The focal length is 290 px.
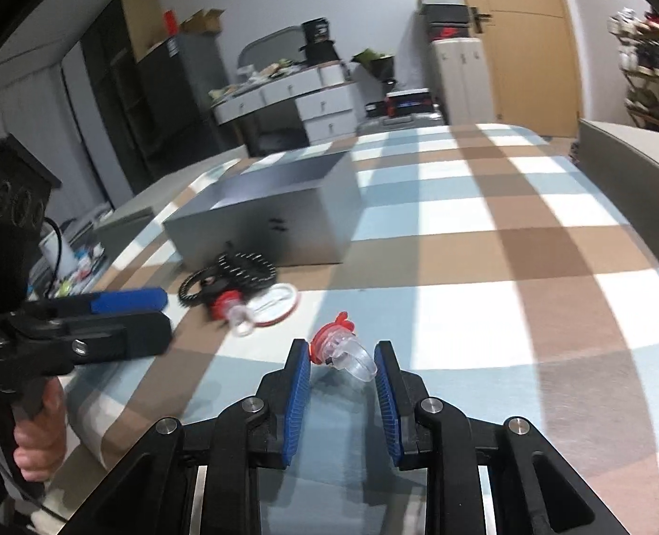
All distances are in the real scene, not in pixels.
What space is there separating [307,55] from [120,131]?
1928 millimetres

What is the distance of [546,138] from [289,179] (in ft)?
7.457

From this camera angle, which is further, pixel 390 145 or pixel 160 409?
pixel 390 145

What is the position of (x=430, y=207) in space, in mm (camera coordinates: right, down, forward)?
(96, -58, 262)

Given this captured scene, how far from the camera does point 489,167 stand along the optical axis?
309 millimetres

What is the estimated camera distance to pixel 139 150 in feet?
6.984

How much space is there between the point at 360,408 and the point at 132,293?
15.9 centimetres

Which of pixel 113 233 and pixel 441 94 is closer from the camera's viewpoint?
pixel 113 233

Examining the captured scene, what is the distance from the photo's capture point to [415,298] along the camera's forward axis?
0.570ft

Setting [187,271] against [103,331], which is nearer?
[103,331]

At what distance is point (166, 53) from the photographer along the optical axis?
1.441 meters

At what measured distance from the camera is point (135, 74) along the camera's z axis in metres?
1.660

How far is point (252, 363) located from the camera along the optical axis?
0.551 feet

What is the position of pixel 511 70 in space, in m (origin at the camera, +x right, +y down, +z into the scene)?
(1.265, -1.418, 1.413)

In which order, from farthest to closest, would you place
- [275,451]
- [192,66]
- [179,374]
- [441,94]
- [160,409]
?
[192,66] → [441,94] → [179,374] → [160,409] → [275,451]

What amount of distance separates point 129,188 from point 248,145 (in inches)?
58.68

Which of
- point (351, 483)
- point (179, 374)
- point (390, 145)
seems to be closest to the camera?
point (351, 483)

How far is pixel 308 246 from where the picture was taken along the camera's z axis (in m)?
0.228

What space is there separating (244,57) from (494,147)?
222.9cm

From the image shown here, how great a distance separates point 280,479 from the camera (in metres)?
0.104

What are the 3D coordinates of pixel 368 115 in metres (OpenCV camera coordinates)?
(0.208, -0.858, 1.475)

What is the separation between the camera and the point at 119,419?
150mm

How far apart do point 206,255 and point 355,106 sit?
1661mm
